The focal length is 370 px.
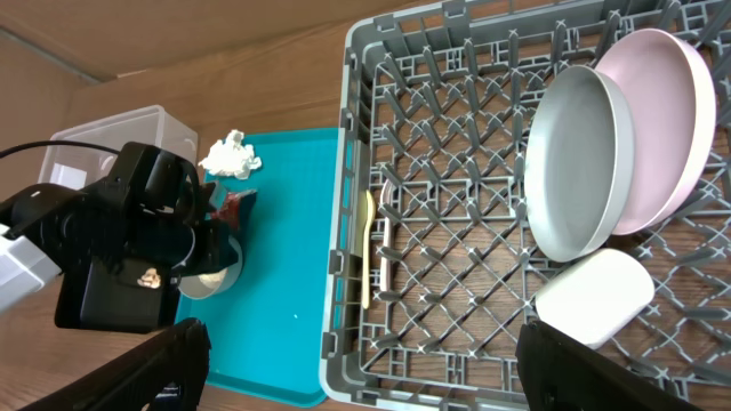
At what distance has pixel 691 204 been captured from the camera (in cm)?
36.1

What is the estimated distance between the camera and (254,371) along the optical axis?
553mm

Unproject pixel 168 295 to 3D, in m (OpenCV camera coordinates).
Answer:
(-0.336, 0.159, 0.639)

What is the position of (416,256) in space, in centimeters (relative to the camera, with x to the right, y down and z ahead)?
(7.2, 7.1, 49.8)

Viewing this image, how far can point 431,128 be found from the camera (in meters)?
0.471

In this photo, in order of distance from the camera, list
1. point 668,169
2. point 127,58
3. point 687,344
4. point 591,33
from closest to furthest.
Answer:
point 668,169
point 687,344
point 591,33
point 127,58

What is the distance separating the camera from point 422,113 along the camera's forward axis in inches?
21.67

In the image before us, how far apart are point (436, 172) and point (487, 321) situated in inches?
7.59

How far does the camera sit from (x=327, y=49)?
2.196 ft

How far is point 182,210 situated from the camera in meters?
0.431

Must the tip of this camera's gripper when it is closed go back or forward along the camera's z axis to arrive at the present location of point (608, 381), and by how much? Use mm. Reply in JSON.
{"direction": "back", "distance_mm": 34}

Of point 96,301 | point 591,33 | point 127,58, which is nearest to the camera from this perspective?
point 591,33

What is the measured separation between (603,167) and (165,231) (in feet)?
1.469

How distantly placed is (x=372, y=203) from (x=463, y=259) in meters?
0.139

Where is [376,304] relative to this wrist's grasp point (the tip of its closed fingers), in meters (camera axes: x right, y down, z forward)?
(0.019, 0.100, 0.403)

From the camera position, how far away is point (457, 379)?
0.441 metres

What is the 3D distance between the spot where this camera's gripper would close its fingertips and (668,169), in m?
0.318

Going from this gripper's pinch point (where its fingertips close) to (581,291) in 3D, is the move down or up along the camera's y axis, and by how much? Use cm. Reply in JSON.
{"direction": "down", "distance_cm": 4.8}

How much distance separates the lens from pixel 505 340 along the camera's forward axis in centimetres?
43.4

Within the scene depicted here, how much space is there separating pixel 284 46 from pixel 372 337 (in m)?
0.555

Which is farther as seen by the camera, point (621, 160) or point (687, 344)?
point (687, 344)

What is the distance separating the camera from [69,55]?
0.872m

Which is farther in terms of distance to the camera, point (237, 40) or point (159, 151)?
point (237, 40)

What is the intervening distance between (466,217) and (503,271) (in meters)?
0.080

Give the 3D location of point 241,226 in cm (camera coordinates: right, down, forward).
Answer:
(-20.2, 3.9, 62.1)

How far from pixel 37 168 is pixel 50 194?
755 mm
